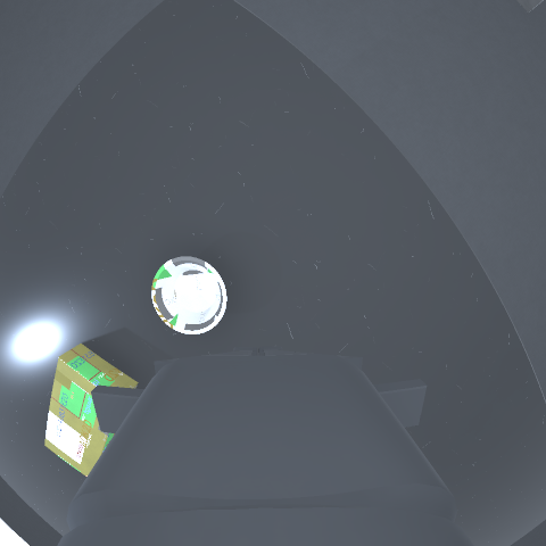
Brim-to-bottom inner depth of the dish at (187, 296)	20 millimetres
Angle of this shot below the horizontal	80 degrees
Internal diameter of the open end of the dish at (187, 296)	65 millimetres
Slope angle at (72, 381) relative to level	0 degrees
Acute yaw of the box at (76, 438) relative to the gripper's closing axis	61 degrees
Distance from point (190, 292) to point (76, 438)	242 millimetres
